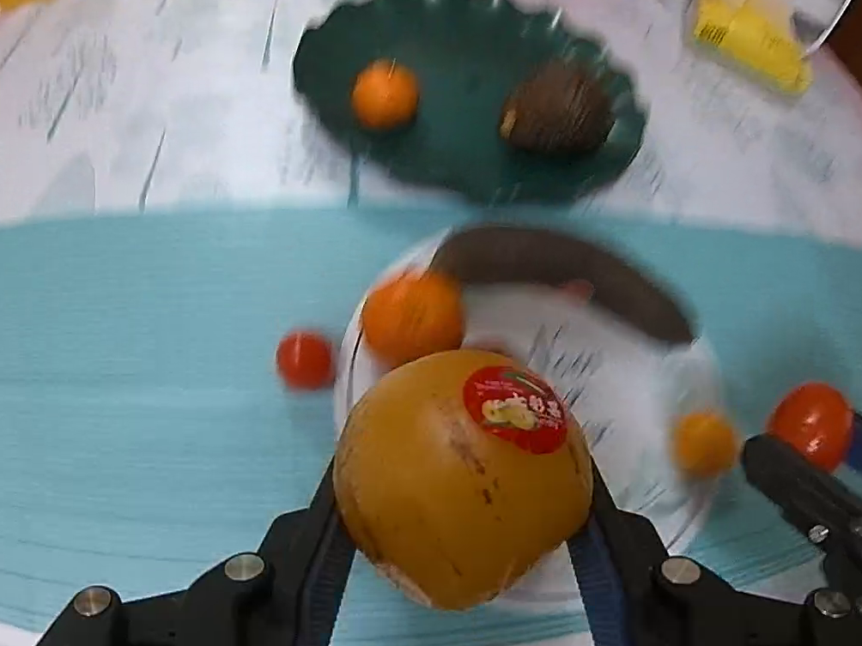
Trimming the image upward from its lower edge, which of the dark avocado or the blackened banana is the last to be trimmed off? the dark avocado
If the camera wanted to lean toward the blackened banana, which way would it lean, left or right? right
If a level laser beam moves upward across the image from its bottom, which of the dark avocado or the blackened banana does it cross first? the blackened banana
